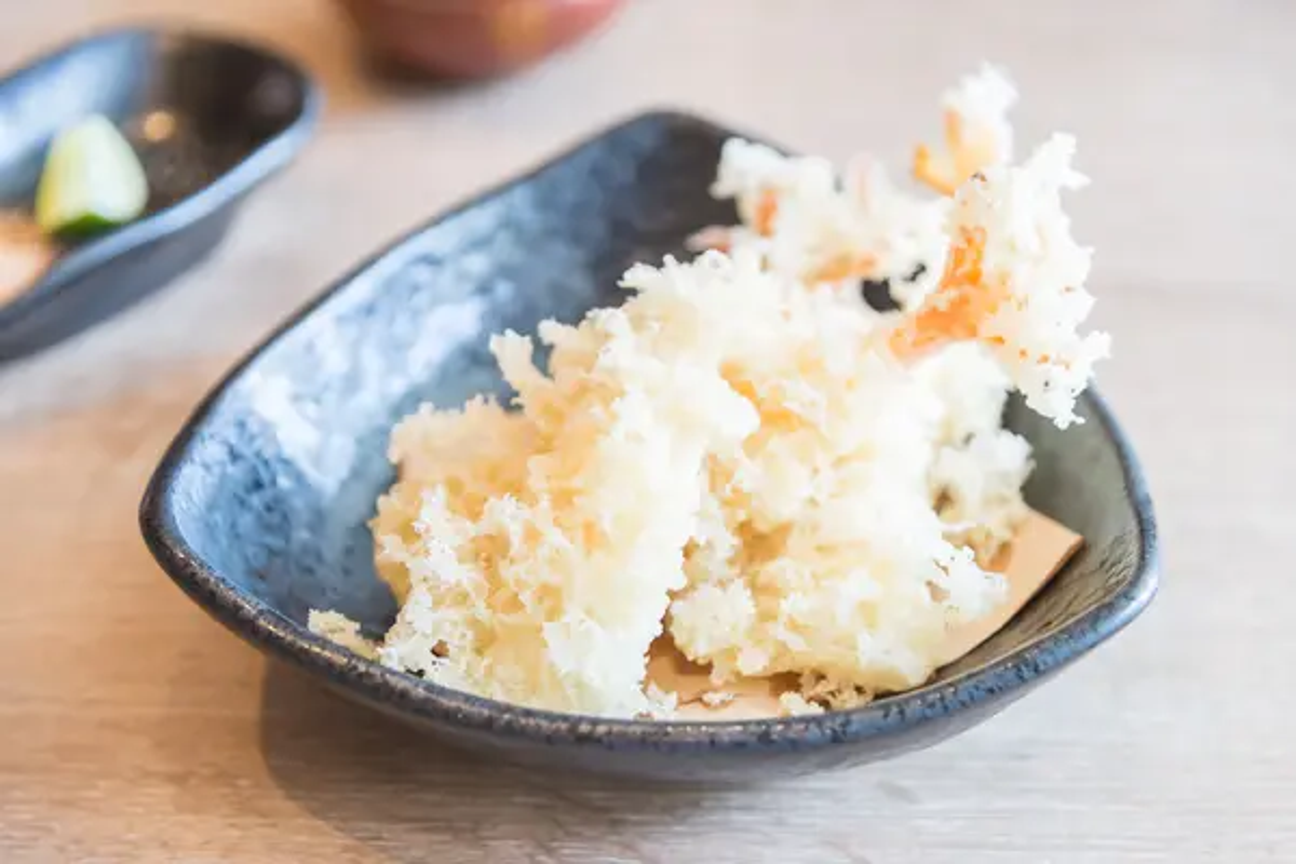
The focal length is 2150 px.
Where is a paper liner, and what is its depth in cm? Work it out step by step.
Pixel: (765, 692)
Edge pixels: (679, 700), (1081, 545)
Size in pixels = √((1081 - 679)² + (700 - 545)²) = 431 px
Real size ≈ 6.8 cm
Depth = focal length · real size / size in pixels = 2150 · 6.8 / 431 = 33.9 cm
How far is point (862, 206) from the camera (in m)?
0.369
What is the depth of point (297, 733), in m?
0.341
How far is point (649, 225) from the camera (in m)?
0.428
